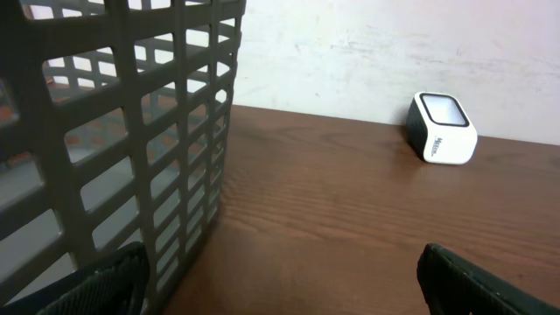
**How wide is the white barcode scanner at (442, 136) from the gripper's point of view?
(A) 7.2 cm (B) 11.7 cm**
(B)

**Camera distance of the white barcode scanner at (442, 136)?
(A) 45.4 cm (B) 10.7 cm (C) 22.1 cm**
(A)

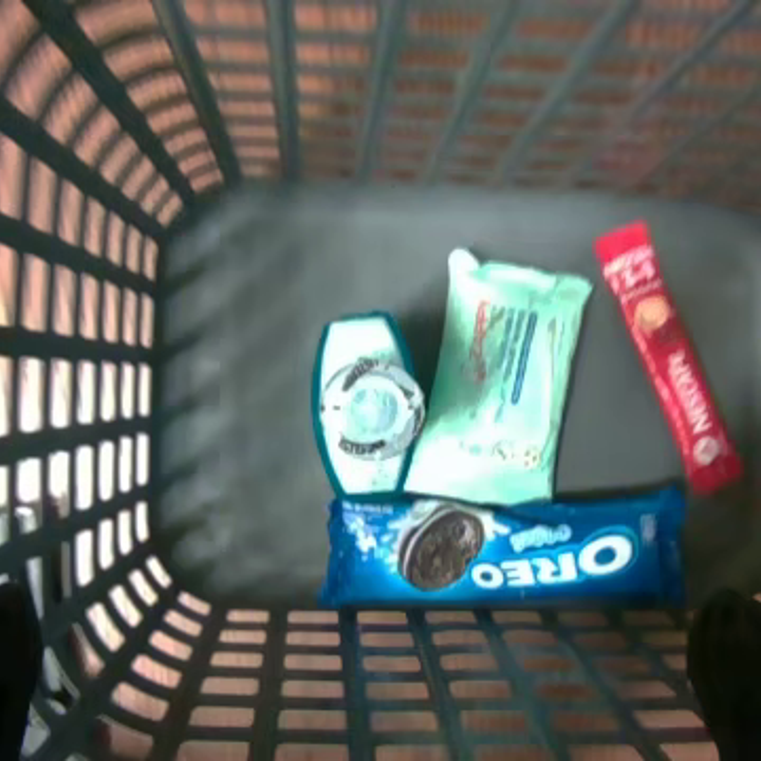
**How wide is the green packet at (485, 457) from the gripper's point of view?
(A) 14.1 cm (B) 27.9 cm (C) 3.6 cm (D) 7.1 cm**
(D)

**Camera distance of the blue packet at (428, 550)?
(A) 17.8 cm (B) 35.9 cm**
(B)

